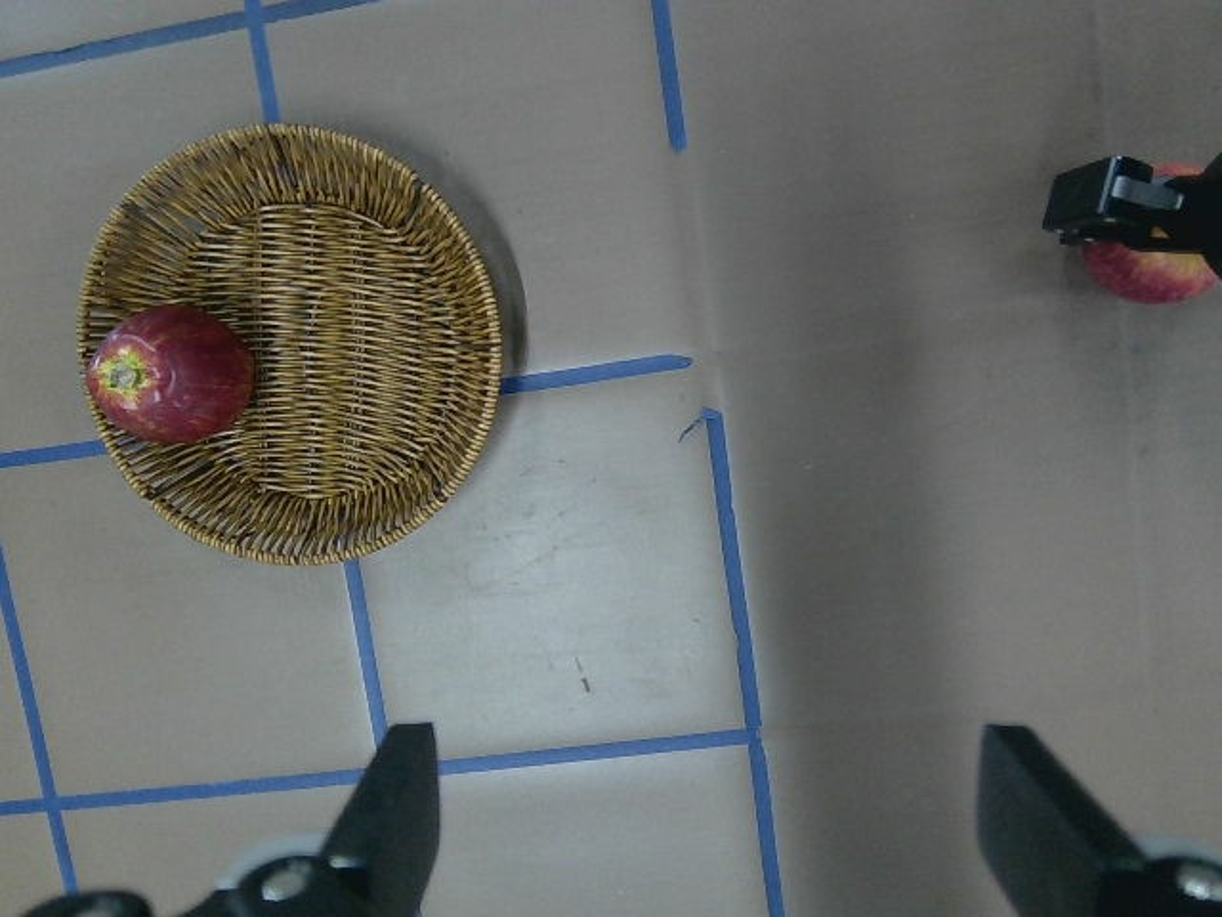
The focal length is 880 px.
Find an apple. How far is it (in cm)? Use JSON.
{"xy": [172, 373], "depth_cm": 47.2}
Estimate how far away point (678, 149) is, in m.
0.513
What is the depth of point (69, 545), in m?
0.563
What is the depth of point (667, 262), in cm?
52.0
